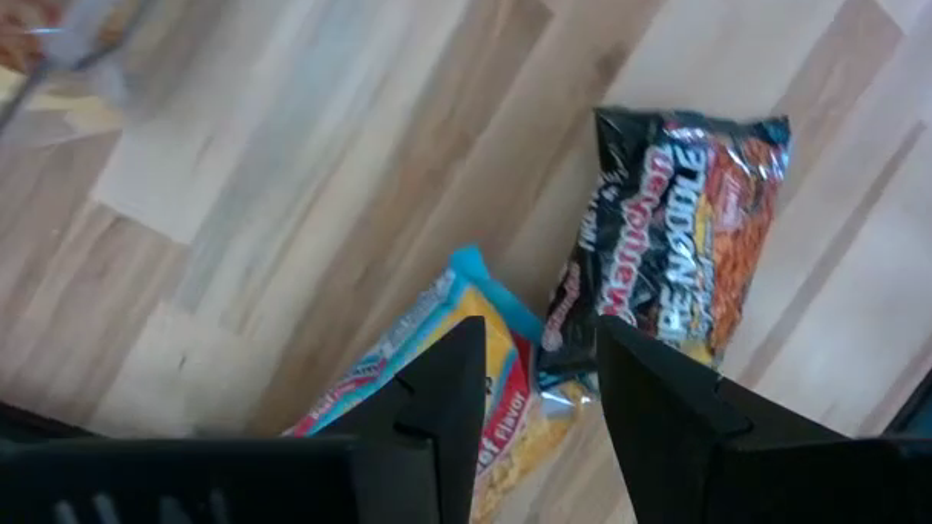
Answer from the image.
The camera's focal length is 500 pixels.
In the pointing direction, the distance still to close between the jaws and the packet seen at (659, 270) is 11.8 centimetres.
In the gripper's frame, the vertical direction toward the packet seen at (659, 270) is down.
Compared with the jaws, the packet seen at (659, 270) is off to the right.
